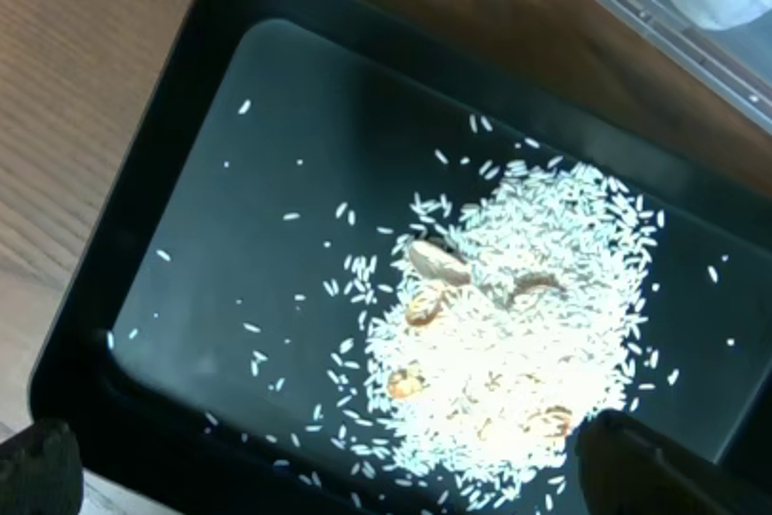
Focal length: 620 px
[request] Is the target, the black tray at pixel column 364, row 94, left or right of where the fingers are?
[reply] Right
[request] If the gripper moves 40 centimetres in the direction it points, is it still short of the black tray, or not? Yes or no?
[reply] No
